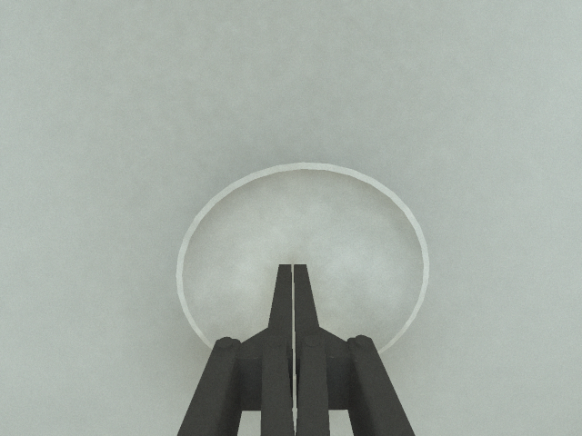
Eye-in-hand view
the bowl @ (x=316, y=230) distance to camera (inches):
6.7
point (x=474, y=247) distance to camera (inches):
7.2
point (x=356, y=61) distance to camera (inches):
5.6
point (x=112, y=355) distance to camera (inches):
8.0
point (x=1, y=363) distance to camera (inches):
8.0
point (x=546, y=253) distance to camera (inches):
7.4
